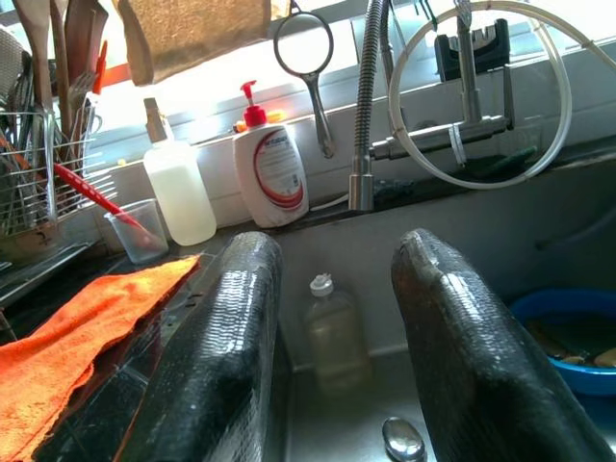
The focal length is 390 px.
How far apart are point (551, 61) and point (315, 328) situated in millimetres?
470

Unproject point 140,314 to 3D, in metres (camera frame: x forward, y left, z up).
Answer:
(0.352, 0.160, -0.079)

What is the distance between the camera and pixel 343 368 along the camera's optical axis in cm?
51.4

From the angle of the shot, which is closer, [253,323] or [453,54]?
[253,323]

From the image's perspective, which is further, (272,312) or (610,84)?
(610,84)

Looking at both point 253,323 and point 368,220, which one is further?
point 368,220

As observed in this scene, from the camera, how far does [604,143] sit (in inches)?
20.22

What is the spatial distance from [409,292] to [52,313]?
472mm

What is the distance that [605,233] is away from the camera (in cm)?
51.0

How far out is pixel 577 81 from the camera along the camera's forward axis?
0.514 m

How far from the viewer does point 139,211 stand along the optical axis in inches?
20.27

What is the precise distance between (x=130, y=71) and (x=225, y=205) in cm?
22.3

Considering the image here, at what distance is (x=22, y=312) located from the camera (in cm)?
45.0

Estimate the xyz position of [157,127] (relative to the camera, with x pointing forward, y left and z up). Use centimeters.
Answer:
(50.6, 20.6, 13.7)

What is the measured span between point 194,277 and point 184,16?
355mm

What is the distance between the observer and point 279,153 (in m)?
0.507

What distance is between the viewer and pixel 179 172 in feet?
1.730

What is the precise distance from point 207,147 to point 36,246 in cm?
26.1

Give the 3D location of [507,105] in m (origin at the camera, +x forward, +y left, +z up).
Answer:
(0.485, -0.252, 0.160)

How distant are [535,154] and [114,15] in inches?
23.60

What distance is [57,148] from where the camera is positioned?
0.481 metres
